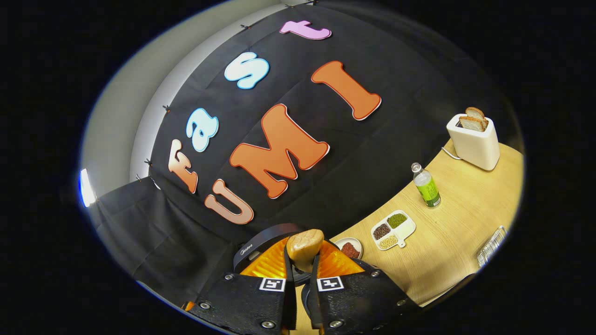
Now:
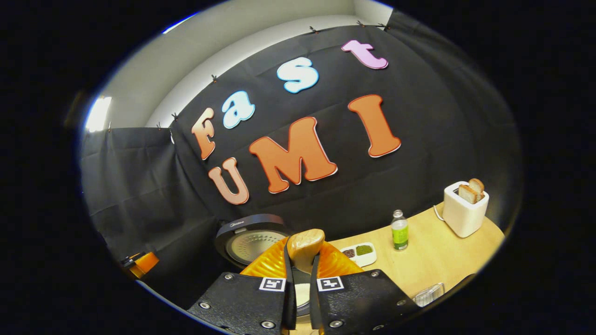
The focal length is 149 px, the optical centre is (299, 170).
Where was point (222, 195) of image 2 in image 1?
[228, 220]
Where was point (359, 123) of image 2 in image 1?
[331, 92]
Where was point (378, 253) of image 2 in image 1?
[413, 218]
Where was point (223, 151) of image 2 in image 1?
[207, 176]
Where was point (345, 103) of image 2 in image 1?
[307, 79]
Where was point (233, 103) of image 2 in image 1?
[194, 124]
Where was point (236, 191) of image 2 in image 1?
[239, 211]
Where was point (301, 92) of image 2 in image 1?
[257, 85]
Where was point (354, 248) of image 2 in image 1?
[385, 222]
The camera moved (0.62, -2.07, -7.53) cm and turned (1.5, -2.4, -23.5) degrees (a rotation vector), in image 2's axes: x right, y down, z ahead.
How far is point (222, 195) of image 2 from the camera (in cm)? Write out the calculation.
Match in image 1: (228, 220)
Lens distortion: too large to triangulate
Depth by eye ≈ 91.9 cm
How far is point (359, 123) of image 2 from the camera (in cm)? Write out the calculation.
Match in image 1: (331, 92)
Lens distortion: too large to triangulate
Depth by eye ≈ 58.7 cm
